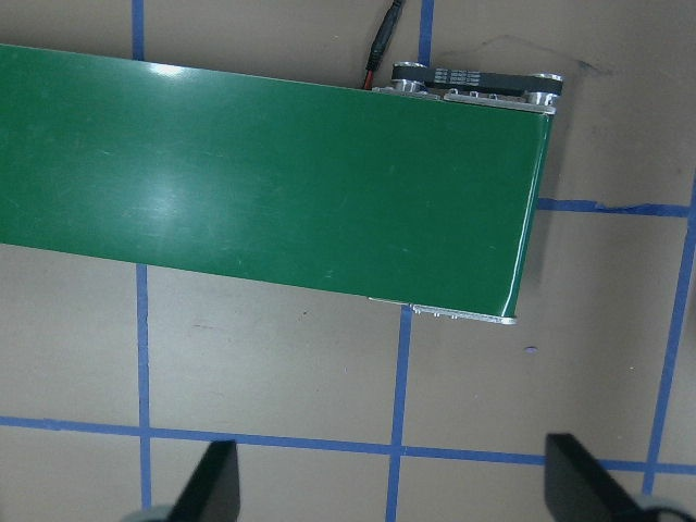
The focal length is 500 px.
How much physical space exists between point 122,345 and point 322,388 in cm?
19.5

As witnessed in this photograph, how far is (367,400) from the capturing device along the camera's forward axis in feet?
1.56

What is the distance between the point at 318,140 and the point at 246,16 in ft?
0.47

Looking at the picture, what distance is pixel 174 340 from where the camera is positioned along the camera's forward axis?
18.70 inches

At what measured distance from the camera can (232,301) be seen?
18.31 inches

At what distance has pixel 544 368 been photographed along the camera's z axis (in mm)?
460

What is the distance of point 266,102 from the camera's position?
1.200 ft

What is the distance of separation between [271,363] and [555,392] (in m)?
0.27

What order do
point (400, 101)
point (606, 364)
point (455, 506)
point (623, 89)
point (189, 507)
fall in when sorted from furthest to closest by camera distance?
point (455, 506) > point (606, 364) > point (623, 89) > point (400, 101) > point (189, 507)

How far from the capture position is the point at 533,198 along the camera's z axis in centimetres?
36.9

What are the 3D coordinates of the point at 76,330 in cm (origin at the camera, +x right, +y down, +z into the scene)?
(-26.5, 6.9, 47.8)

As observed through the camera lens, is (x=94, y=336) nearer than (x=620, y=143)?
No

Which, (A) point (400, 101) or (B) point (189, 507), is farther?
(A) point (400, 101)

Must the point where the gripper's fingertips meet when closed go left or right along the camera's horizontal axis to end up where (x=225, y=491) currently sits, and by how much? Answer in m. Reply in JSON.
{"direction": "left", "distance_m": 0.044}

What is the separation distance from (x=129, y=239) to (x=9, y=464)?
1.028 feet

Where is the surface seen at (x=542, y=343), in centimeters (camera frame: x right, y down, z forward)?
(17.0, 7.7, 45.6)

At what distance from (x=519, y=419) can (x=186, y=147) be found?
0.38m

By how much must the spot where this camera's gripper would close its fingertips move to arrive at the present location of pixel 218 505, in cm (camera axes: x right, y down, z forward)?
(-4.4, 0.1, -3.6)

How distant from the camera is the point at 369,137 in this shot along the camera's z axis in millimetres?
365

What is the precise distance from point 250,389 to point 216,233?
0.571ft

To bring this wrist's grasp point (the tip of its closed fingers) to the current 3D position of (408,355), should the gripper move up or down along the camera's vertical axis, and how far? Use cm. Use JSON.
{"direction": "down", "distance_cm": 3.0}

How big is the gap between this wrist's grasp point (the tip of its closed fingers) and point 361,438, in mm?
342

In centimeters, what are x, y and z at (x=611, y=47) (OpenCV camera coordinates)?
(21.0, -17.2, 40.9)

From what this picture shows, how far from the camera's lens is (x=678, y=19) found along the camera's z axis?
40.3 cm

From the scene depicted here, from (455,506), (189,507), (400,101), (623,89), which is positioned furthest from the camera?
(455,506)

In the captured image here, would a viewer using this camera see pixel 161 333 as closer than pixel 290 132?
No

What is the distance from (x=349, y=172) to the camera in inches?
14.59
